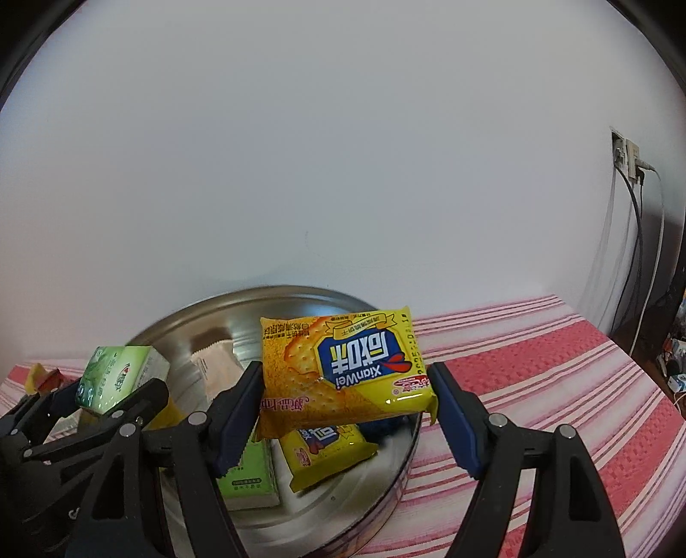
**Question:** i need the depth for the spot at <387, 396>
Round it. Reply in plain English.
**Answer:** The spot at <387, 396> is at a depth of 9 cm.

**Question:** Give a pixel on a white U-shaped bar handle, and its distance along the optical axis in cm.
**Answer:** There isn't a white U-shaped bar handle in this view.

